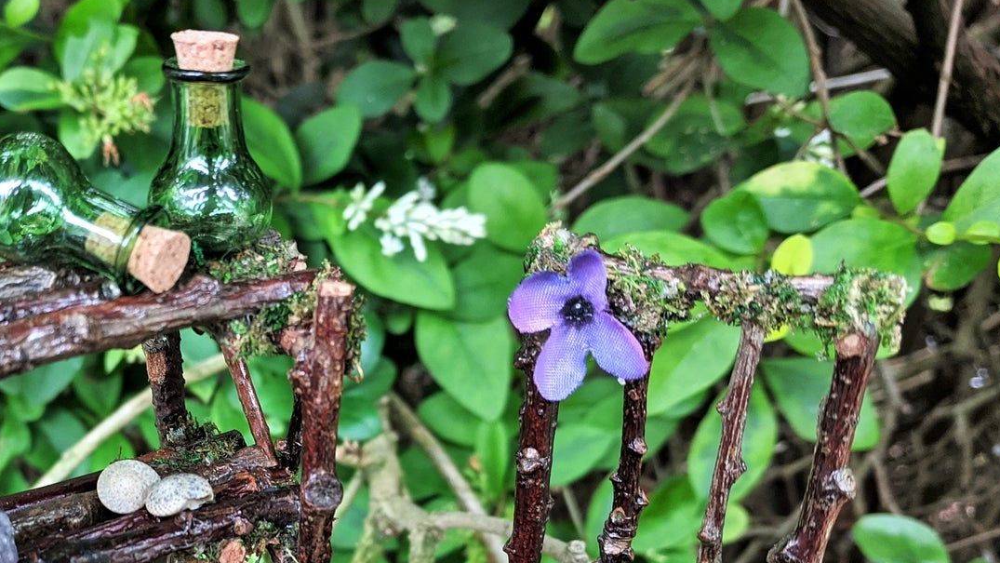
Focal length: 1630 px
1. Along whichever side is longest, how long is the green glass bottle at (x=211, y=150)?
Approx. 0.044 metres
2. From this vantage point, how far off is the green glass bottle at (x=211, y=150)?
Approx. 0.328 metres
